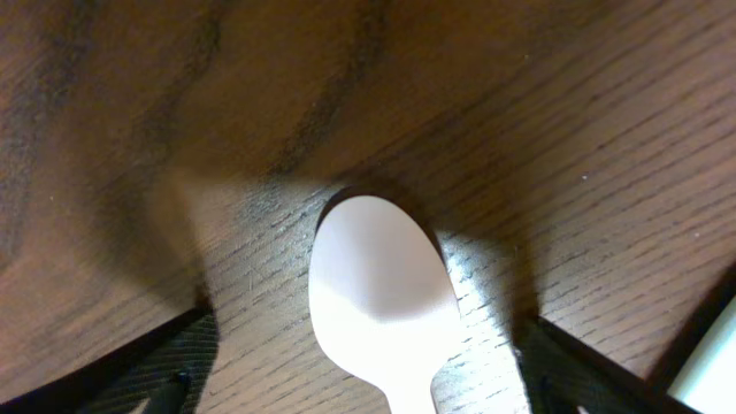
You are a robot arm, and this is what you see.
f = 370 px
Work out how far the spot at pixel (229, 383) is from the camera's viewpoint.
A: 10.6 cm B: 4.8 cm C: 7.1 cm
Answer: A: 10.6 cm
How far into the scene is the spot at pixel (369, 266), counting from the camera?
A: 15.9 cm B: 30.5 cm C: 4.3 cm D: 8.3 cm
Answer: D: 8.3 cm
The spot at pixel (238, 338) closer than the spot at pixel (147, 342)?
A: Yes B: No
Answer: B: No
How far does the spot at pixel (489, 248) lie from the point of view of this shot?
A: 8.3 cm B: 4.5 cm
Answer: A: 8.3 cm
